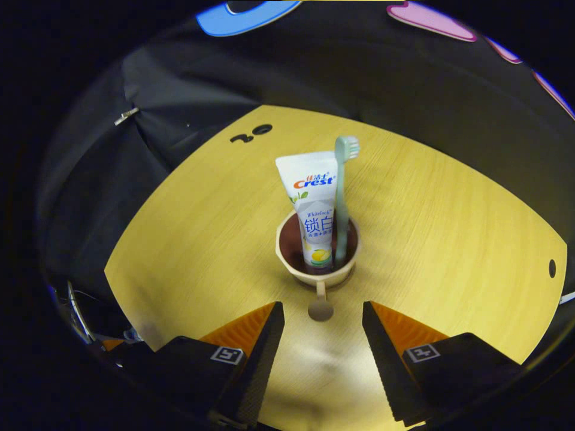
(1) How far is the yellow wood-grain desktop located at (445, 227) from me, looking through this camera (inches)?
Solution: about 9.2 in
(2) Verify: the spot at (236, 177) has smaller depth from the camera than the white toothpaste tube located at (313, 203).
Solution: no
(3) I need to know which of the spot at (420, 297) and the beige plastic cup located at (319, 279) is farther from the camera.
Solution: the spot at (420, 297)
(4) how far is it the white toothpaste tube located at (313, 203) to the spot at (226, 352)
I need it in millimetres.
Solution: about 121 mm
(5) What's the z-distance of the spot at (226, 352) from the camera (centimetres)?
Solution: about 6.6 cm
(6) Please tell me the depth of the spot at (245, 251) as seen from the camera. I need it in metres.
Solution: about 0.299 m
